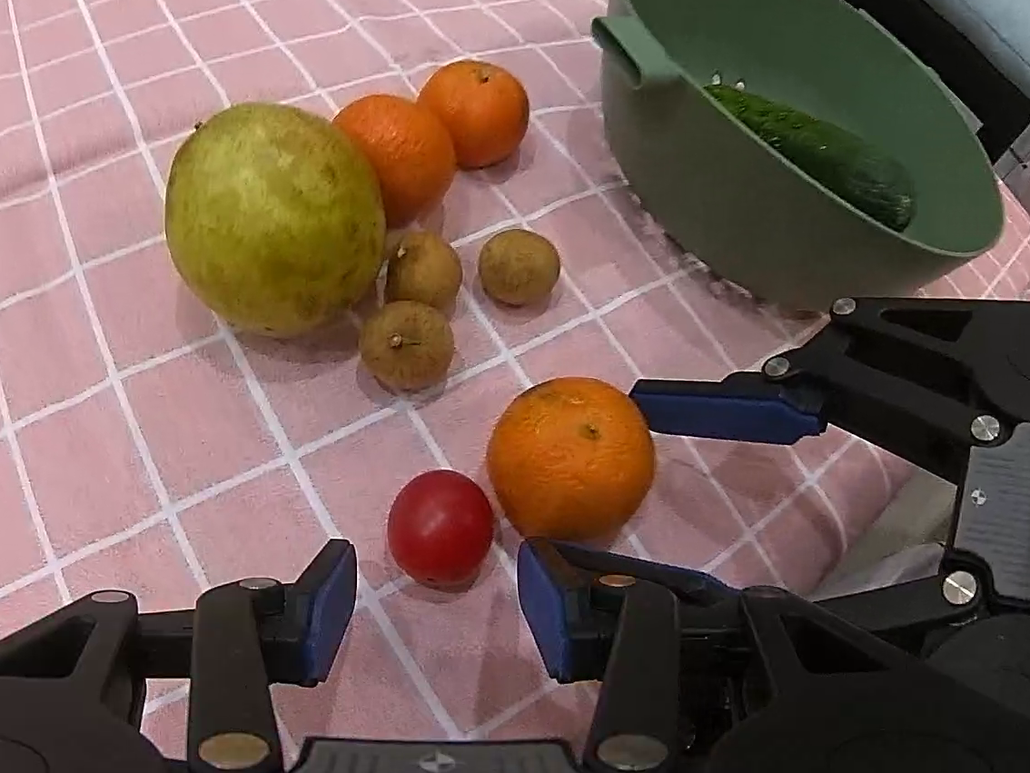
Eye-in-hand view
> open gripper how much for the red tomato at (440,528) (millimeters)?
Approximately 29 mm
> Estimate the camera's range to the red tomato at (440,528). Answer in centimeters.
Approximately 17.1 cm
